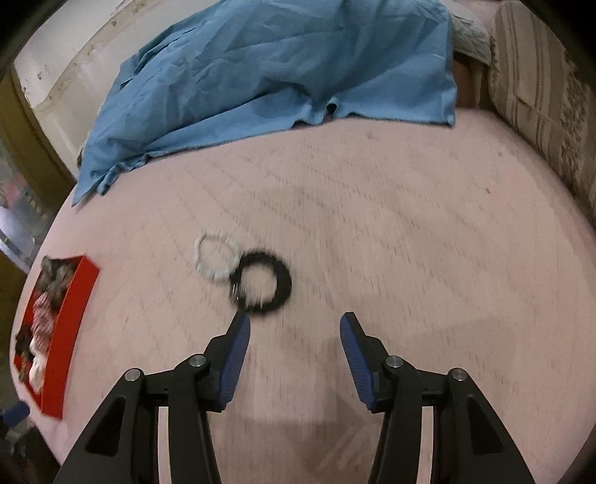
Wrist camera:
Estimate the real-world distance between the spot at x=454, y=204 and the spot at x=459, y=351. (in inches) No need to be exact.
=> approx. 5 in
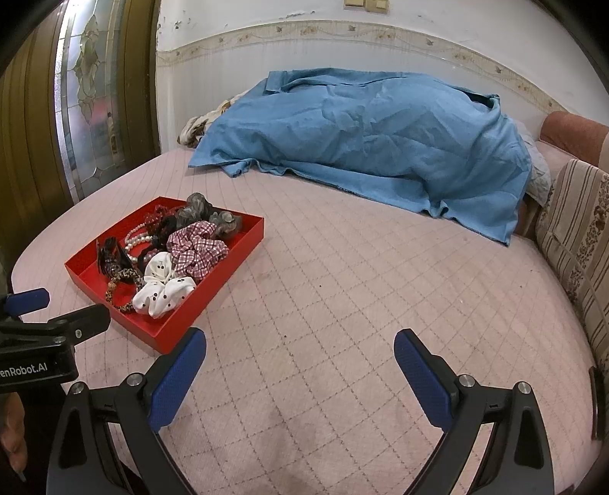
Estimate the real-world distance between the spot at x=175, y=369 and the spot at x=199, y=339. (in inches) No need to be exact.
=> approx. 1 in
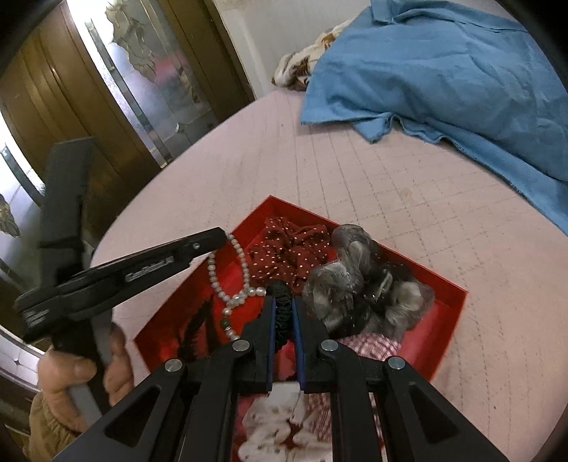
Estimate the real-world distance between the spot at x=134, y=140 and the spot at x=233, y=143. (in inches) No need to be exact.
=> approx. 21 in
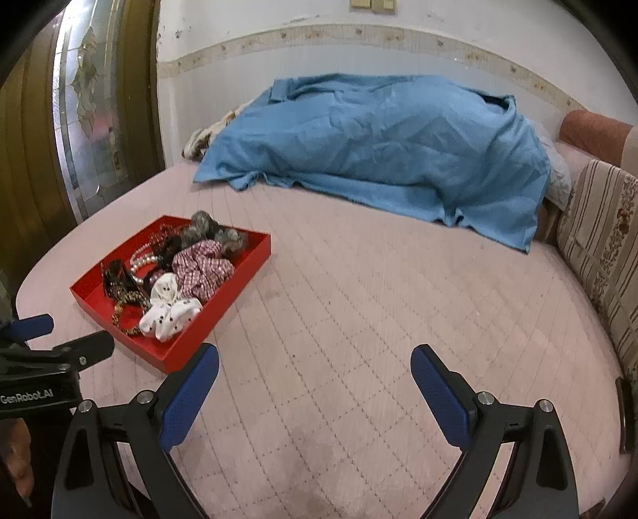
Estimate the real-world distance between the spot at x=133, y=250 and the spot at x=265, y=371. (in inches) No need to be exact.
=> approx. 13 in
